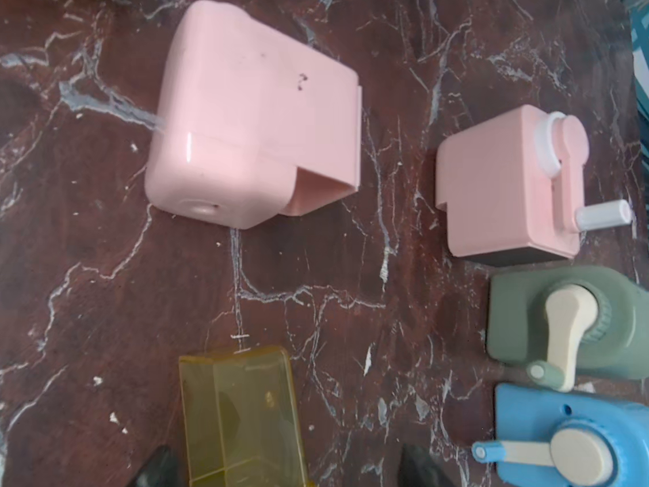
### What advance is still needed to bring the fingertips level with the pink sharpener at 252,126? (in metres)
It's 0.076m.

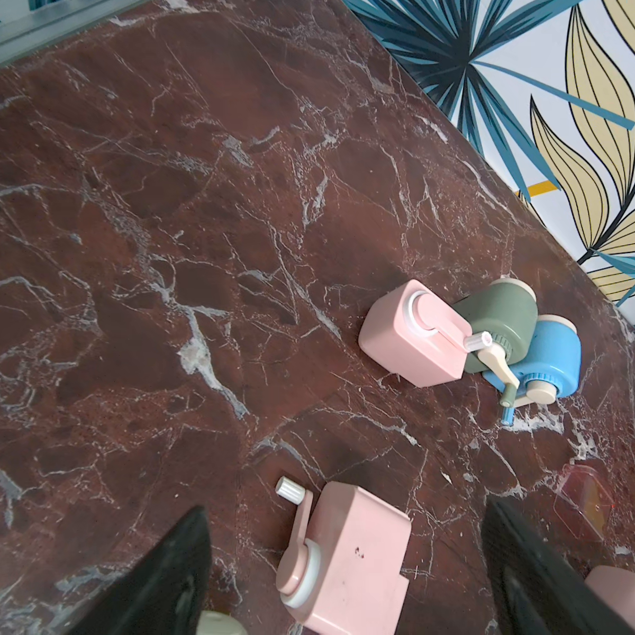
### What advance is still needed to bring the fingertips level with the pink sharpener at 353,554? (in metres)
It's 0.072m.

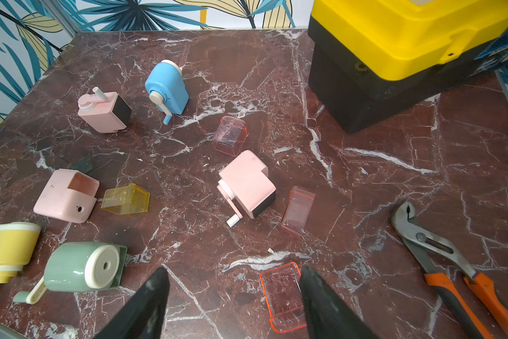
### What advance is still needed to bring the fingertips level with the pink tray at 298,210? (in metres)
It's 0.141m.

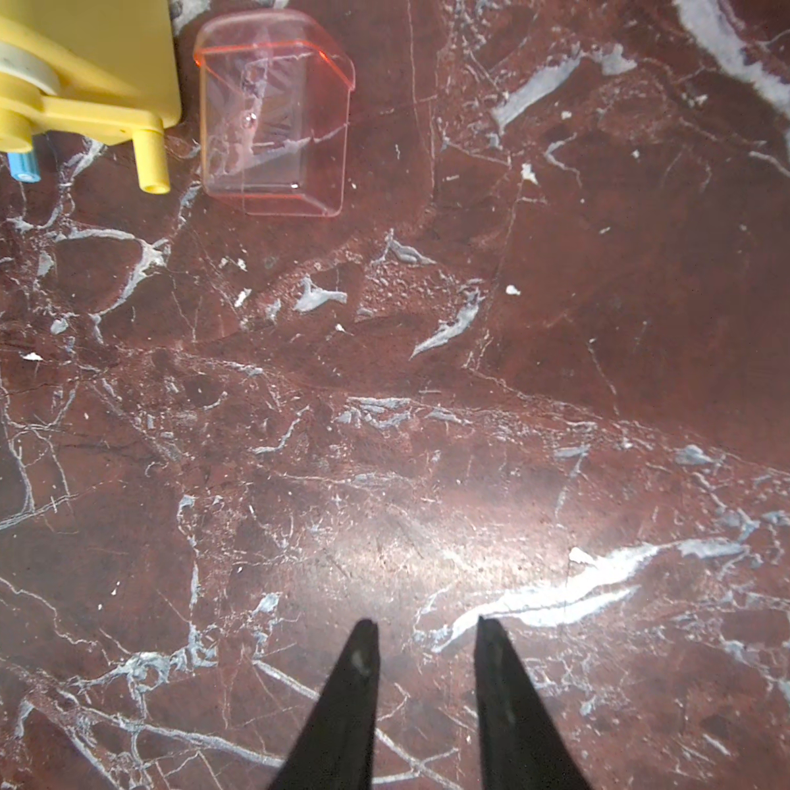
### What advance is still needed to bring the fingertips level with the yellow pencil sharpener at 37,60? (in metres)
It's 0.116m.

